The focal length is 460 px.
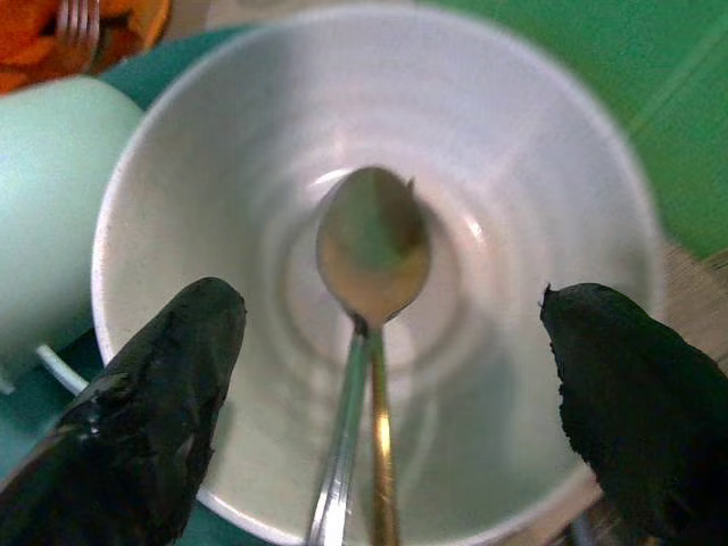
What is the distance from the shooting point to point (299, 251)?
0.17 meters

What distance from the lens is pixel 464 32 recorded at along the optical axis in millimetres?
134

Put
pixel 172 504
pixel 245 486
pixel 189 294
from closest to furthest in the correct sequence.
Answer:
pixel 172 504, pixel 189 294, pixel 245 486

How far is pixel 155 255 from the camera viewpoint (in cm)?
13.3

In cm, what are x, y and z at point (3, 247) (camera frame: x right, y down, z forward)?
(-8.9, -0.5, 11.4)

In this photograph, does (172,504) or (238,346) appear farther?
(238,346)

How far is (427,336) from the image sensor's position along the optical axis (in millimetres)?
163

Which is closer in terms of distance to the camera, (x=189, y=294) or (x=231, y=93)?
(x=189, y=294)

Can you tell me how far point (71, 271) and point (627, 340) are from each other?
130mm

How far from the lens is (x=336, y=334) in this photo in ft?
0.54

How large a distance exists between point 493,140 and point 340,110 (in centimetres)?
5.2

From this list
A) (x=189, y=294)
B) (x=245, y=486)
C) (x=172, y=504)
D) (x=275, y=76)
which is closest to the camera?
(x=172, y=504)

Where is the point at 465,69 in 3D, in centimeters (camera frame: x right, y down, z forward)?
(3.1, -6.2, 14.2)

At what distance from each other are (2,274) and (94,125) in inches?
2.03

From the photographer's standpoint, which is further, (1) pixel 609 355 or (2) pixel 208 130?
(2) pixel 208 130

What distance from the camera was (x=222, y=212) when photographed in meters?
0.15

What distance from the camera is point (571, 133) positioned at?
0.13 m

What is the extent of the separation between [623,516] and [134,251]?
0.13 m

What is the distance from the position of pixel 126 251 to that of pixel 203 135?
0.04 meters

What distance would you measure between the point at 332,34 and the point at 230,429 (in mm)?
115

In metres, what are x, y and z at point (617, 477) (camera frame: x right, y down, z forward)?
(0.043, 0.035, 0.077)

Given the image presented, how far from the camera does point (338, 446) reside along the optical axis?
0.12 meters

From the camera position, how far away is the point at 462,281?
168 millimetres
